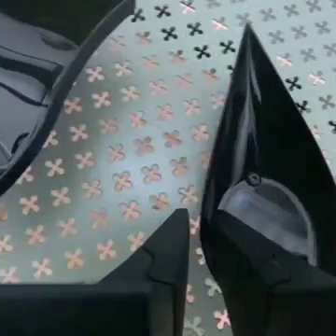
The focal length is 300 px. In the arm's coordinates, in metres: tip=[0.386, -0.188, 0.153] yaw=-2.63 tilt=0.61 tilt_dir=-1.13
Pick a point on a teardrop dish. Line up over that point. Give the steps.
Teardrop dish: pixel (273, 177)
Where the gripper would land: (201, 224)
Offset right in the picture ≈ 0.026 m
Offset up in the picture ≈ 0.016 m
Picture right, in the arm's axes = (cos(yaw), sin(yaw)) = (cos(-2.63), sin(-2.63)) = (-0.872, -0.490)
Picture up, in the arm's axes = (-sin(yaw), cos(yaw)) = (0.490, -0.872)
Move = offset right · picture right + offset up · picture up = 0.026 · (-0.872, -0.490) + 0.016 · (0.490, -0.872) = (-0.015, -0.027) m
New position = tip + move = (0.386, -0.188) + (-0.015, -0.027) = (0.371, -0.215) m
Length of the move = √((-0.015)² + (-0.027)²) = 0.031 m
Lined up already (within 0.02 m)? 0.031 ≥ 0.02, so no
